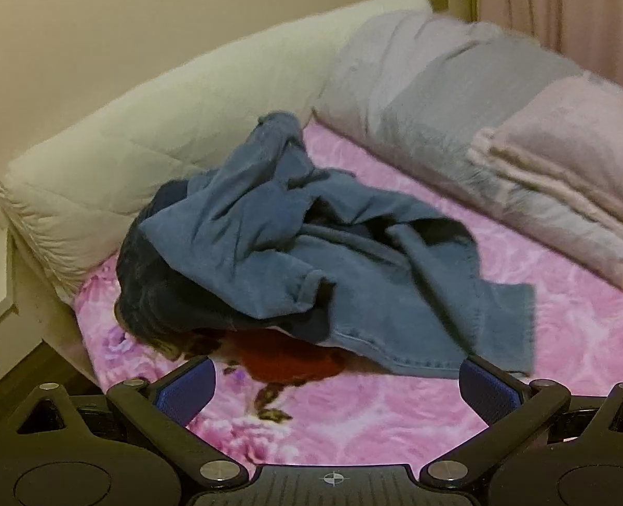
- depth from camera for point (22, 121)
Report lengths in centimetres.
= 70.2
- how far apart point (22, 121) and point (453, 388)
Report lengths in centimetres.
= 104.5
- what depth is point (477, 11) at
Report lengths in centimetres.
= 150.3
